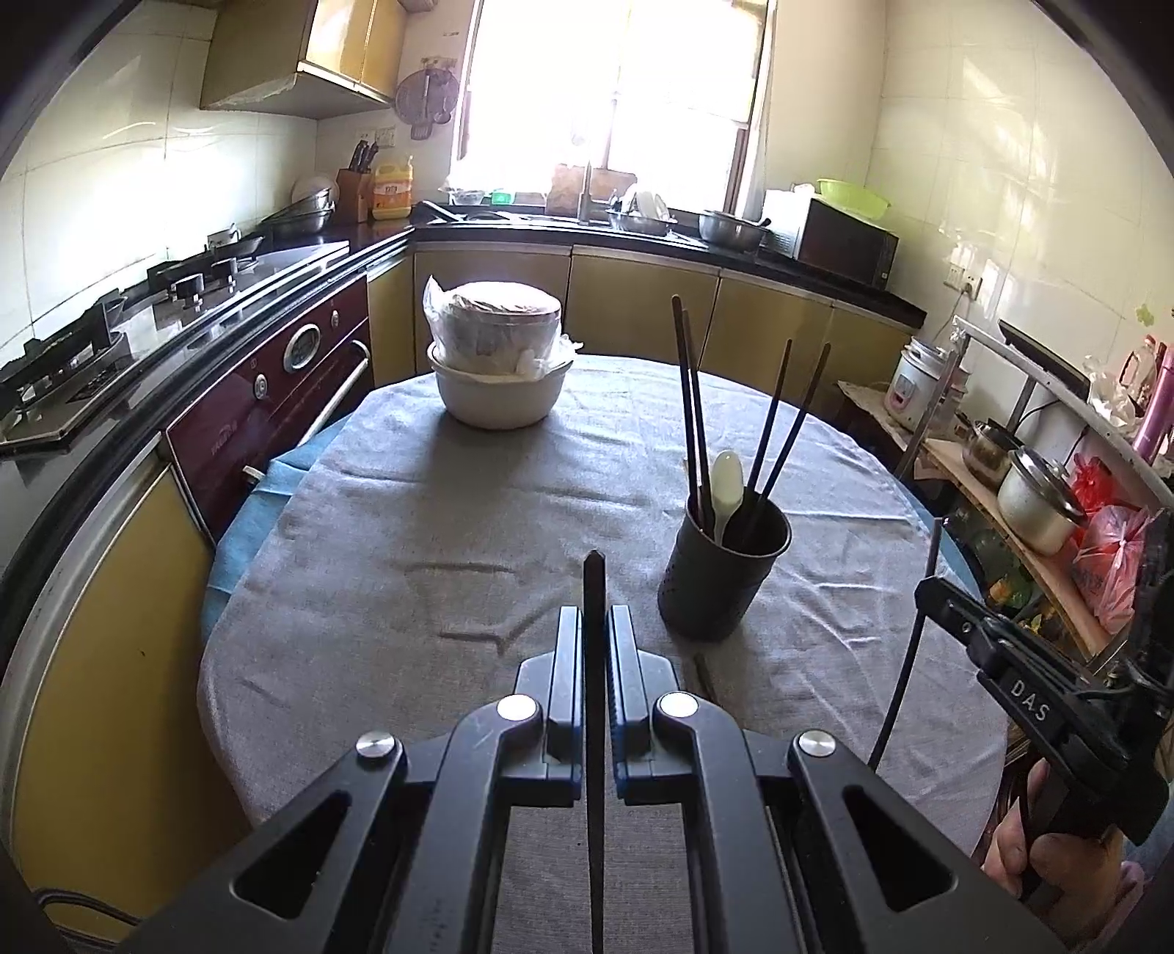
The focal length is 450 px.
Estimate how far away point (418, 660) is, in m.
0.299
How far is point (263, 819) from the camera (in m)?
0.178
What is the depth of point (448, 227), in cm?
98.0
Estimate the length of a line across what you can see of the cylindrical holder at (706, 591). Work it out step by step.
Real size ≈ 12.7 cm
Opposite edges: (670, 630), (757, 495)
Apparent size = sqrt((757 - 670)^2 + (630 - 495)^2) = 161 px
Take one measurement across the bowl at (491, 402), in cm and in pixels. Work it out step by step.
Real size ≈ 14.9 cm
Opposite edges: (436, 383), (557, 397)
Apparent size = sqrt((557 - 436)^2 + (397 - 383)^2) = 122 px
